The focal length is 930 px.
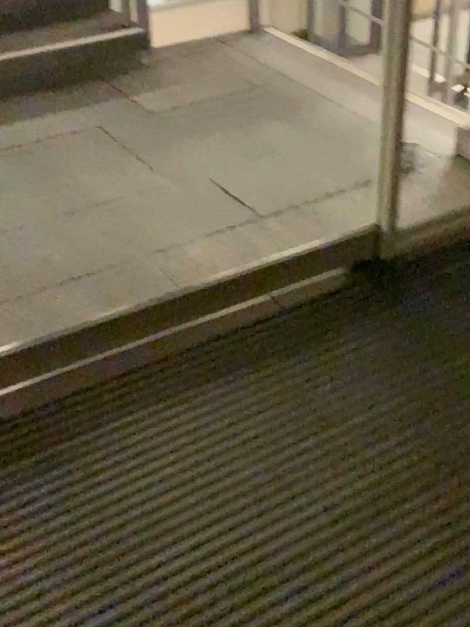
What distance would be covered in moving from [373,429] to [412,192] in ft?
3.40

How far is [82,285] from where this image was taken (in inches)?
105

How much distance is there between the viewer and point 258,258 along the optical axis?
2.68 metres

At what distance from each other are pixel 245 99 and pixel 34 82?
0.90 m

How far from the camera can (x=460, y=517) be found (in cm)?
188

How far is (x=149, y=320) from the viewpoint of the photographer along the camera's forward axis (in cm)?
242

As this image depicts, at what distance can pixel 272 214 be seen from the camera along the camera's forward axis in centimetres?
289

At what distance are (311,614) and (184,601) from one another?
231 mm

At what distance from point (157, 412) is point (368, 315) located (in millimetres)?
634

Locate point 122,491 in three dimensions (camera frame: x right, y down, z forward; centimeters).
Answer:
(-23, 36, 197)

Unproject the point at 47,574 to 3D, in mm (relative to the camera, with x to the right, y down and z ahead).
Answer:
(-349, 486, 1806)

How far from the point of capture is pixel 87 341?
237 centimetres

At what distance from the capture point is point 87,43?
156 inches

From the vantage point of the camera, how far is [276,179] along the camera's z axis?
309cm

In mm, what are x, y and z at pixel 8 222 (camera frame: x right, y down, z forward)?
(-703, -281, 2904)

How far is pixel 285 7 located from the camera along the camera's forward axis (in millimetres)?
4258
